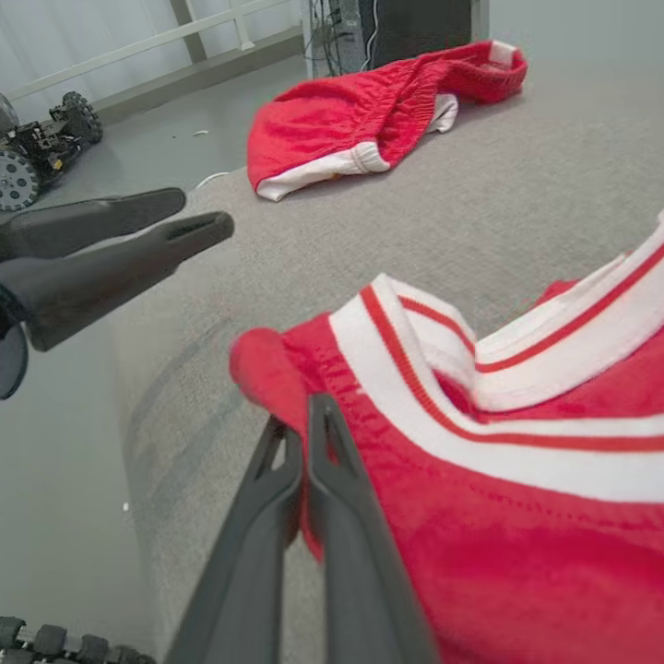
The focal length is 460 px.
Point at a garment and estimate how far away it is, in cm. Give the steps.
Position in the image: (345, 123)
Opposite edges: (248, 152), (523, 78)
Size in the image = √((523 − 248)² + (152 − 78)²) = 285 px
True size ≈ 21.6 cm
Distance from the camera = focal length × true size / size in the image = 460 × 21.6 / 285 = 34.9 cm
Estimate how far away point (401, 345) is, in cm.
13.3
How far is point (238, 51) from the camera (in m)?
2.19
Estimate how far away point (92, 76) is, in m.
2.00
